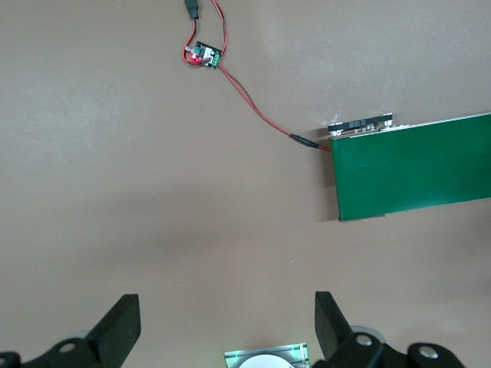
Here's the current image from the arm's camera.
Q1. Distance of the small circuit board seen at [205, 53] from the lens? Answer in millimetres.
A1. Around 542 millimetres.

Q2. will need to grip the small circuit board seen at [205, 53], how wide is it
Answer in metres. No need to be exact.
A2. Around 0.04 metres.

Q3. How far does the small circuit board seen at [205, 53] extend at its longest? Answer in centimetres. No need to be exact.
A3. Around 5 centimetres.

